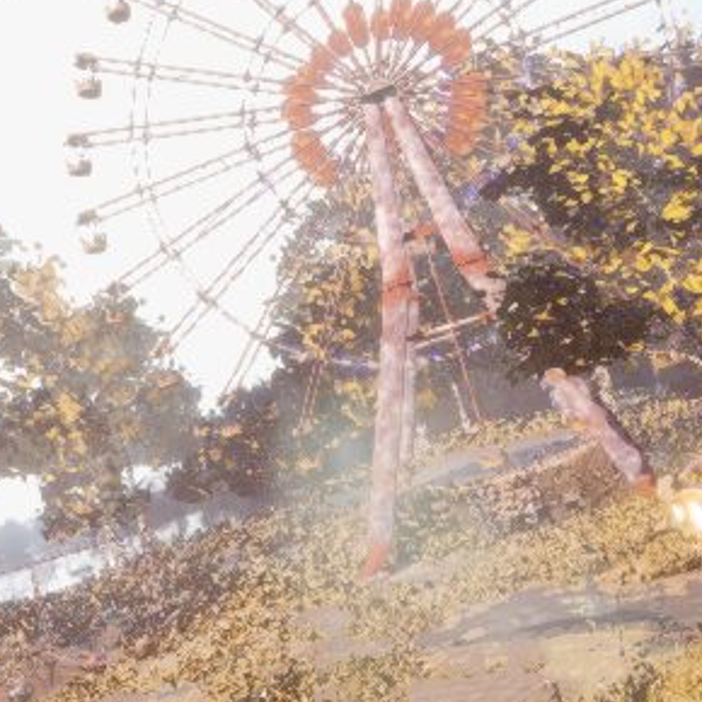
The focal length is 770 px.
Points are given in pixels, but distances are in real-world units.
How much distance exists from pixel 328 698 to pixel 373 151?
3278cm

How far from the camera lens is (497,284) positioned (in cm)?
4363

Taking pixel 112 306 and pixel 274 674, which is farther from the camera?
pixel 112 306

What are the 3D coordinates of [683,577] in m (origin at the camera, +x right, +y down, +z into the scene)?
(11.48, 8.06, 28.06)

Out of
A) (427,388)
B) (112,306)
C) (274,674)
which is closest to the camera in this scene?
(274,674)

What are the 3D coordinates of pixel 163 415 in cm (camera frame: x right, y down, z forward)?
(-1879, 656, 7461)

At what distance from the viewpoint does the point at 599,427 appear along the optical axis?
41.3m

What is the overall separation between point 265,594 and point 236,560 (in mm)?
22946

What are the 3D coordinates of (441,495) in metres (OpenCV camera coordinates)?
(4.96, 8.41, 44.66)

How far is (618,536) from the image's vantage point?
3611 cm

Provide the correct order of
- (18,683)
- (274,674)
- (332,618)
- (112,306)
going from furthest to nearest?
1. (112,306)
2. (18,683)
3. (332,618)
4. (274,674)

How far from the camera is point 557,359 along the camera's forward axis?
3049 centimetres

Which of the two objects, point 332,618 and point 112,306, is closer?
point 332,618

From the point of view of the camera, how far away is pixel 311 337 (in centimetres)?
6100

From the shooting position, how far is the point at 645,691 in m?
16.6

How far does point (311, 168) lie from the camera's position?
50982 millimetres

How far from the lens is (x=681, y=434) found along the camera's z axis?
6156 centimetres

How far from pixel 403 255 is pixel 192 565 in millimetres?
36477

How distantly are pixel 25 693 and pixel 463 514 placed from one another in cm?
2480

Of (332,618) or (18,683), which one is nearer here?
(332,618)

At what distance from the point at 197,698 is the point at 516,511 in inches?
859

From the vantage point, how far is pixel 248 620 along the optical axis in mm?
36790

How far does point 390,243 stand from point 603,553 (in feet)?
68.8
